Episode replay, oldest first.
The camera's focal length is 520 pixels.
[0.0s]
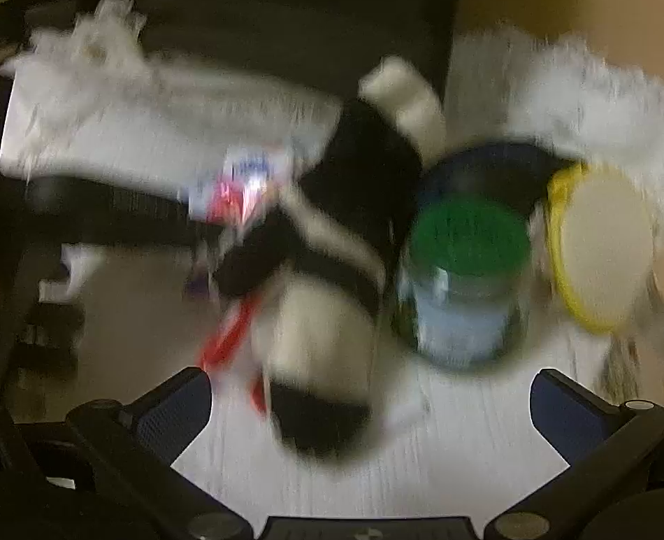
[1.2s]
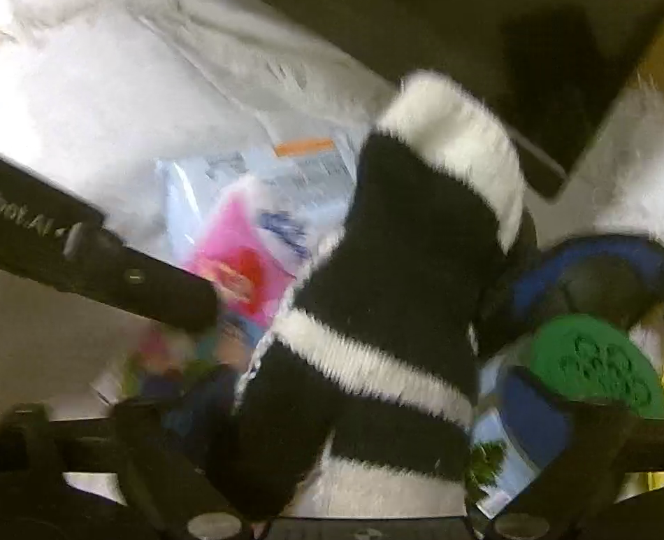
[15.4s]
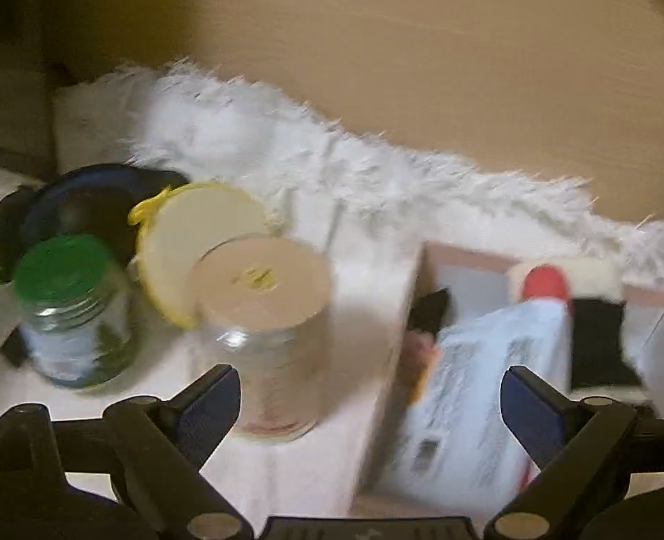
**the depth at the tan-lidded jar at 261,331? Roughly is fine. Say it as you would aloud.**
Twenty-four centimetres.

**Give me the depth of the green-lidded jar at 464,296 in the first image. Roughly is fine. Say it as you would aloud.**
Twenty-six centimetres.

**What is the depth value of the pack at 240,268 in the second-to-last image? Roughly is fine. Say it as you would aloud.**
Twenty-three centimetres.

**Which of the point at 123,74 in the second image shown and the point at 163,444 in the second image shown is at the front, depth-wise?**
The point at 163,444 in the second image shown.

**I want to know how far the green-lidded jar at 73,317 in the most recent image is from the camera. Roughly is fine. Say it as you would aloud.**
Twenty-seven centimetres.

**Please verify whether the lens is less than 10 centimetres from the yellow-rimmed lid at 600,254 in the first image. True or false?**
False.

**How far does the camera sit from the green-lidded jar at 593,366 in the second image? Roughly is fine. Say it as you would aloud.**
Seventeen centimetres.

